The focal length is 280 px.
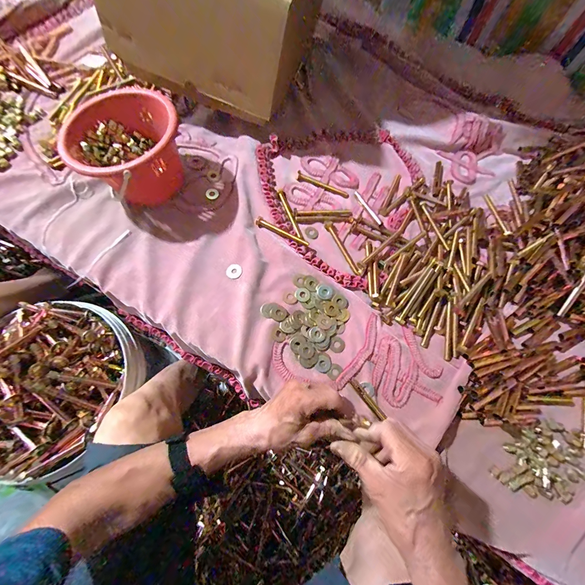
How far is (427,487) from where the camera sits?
26.2 cm

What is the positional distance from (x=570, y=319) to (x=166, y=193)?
0.732 meters

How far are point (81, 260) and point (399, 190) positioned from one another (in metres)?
0.590

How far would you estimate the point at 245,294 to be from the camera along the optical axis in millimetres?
459

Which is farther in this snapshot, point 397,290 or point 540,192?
point 540,192

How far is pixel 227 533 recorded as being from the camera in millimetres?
608

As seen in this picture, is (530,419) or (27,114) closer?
(530,419)

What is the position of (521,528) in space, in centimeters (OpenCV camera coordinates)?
(31.8, 32.8, 38.6)

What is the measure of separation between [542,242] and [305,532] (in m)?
0.757

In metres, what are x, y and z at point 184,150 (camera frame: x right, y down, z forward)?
(-0.214, -0.282, 0.553)

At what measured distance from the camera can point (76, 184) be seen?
494mm

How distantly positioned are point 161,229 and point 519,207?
2.248ft

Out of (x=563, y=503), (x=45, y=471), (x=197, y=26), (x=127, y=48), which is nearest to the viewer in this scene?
(x=563, y=503)

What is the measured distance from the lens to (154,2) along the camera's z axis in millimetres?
503

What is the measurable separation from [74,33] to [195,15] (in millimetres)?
331

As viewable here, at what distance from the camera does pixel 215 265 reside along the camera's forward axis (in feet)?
1.567

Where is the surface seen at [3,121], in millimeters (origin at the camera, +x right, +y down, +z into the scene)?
(-553, -328, 532)

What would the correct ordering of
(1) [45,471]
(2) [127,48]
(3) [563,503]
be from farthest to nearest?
(2) [127,48] > (1) [45,471] > (3) [563,503]

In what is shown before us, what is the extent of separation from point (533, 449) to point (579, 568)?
0.151 meters

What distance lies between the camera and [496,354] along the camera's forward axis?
0.434m

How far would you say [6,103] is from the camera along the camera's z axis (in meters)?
0.536

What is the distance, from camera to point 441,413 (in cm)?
40.9

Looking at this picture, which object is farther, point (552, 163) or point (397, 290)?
point (552, 163)
